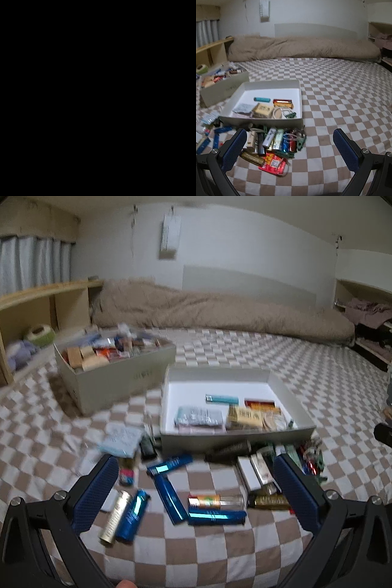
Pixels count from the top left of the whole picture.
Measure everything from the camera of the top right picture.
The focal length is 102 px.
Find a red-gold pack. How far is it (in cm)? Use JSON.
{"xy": [283, 102], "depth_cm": 41.9}
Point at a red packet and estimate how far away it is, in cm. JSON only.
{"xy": [274, 164], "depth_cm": 22.2}
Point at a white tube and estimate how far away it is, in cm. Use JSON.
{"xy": [269, 137], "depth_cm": 28.0}
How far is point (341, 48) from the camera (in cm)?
89.0
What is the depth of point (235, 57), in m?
0.961
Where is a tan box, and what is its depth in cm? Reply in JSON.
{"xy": [262, 109], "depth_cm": 36.2}
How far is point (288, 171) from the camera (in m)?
0.210
